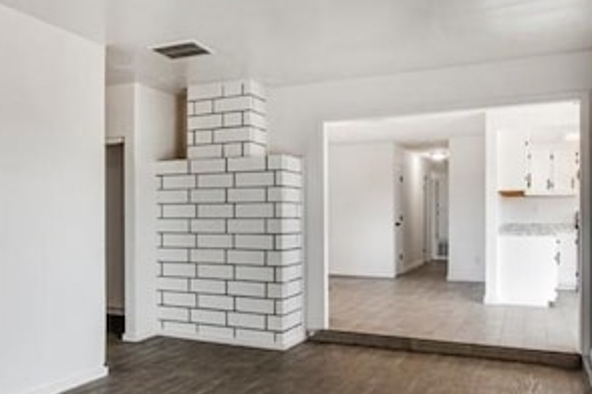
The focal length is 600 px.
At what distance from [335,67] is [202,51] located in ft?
4.18

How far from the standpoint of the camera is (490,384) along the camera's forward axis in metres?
4.66

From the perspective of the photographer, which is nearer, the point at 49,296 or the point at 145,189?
the point at 49,296

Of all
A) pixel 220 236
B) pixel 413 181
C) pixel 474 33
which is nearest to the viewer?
pixel 474 33

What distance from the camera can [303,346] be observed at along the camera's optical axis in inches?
224

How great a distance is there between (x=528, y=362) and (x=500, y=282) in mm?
3058

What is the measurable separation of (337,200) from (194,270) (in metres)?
5.98

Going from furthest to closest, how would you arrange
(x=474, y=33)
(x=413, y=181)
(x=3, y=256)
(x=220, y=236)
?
(x=413, y=181), (x=220, y=236), (x=474, y=33), (x=3, y=256)

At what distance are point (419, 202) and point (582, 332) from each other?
8571mm

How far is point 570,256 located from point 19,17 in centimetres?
866

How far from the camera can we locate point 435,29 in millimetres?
4581

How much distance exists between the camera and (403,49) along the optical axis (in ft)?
16.6

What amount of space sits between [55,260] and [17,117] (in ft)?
3.29

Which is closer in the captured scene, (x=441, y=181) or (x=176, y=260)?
(x=176, y=260)

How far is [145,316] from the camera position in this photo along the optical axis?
19.0 ft

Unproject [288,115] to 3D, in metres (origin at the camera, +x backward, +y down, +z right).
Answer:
(-6.13, -0.79, -0.12)

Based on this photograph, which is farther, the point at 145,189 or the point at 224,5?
the point at 145,189

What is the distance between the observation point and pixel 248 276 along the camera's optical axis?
5633 mm

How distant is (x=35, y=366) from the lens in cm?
367

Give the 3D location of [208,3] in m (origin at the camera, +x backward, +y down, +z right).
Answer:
(-3.74, -1.18, -0.56)

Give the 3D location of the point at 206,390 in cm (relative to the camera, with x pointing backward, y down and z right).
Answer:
(-413, 137, -64)

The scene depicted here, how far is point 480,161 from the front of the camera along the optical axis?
35.3 ft

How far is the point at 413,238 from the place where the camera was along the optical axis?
13.3m
